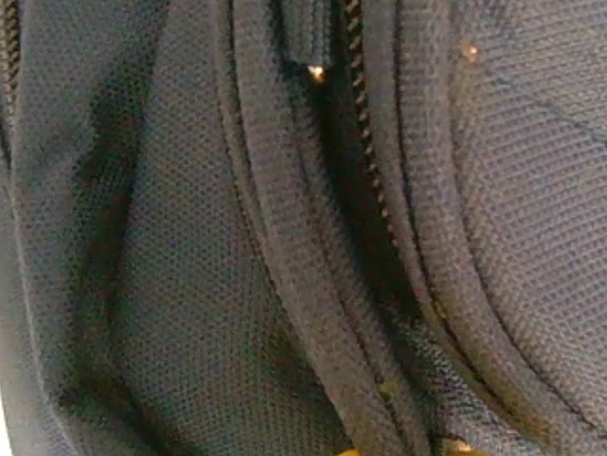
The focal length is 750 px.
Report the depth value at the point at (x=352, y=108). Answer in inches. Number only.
3.1

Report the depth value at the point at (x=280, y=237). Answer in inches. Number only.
3.1

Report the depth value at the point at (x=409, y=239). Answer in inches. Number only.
3.1

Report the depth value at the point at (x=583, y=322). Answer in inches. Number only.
3.4

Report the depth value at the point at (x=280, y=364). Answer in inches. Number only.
3.9

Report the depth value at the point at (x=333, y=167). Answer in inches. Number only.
3.2

